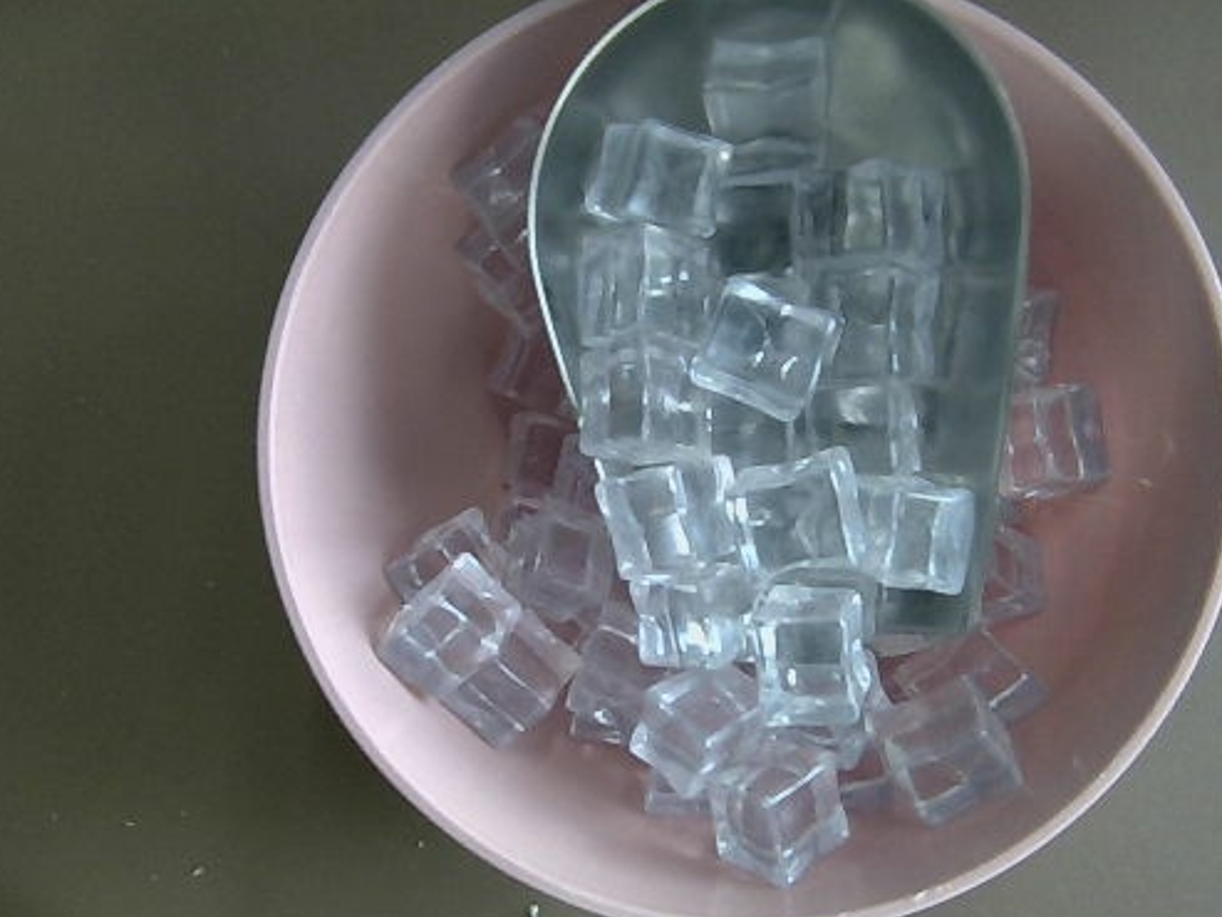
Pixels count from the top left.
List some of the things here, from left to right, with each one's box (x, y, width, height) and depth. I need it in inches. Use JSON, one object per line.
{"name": "clear ice cube", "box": [384, 508, 119, 92], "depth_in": 11.1}
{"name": "clear ice cube", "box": [506, 498, 109, 124], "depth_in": 10.5}
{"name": "clear ice cube", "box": [575, 223, 146, 124], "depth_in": 9.5}
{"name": "clear ice cube", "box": [580, 332, 121, 131], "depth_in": 9.4}
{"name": "clear ice cube", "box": [585, 119, 149, 119], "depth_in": 9.5}
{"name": "clear ice cube", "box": [597, 456, 137, 126], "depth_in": 9.5}
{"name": "clear ice cube", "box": [630, 667, 133, 131], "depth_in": 9.7}
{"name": "clear ice cube", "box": [630, 565, 124, 104], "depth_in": 9.6}
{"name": "clear ice cube", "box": [689, 275, 154, 146], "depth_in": 9.3}
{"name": "clear ice cube", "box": [704, 35, 126, 109], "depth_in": 9.5}
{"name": "clear ice cube", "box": [709, 748, 141, 139], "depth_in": 9.7}
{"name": "clear ice cube", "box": [729, 449, 136, 128], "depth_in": 9.2}
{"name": "clear ice cube", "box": [751, 585, 126, 141], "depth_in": 9.2}
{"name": "clear ice cube", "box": [858, 476, 116, 119], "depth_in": 9.3}
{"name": "clear ice cube", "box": [875, 677, 146, 148], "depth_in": 9.8}
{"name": "clear ice cube", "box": [892, 630, 156, 96], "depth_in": 10.2}
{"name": "clear ice cube", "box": [1001, 384, 109, 117], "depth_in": 10.6}

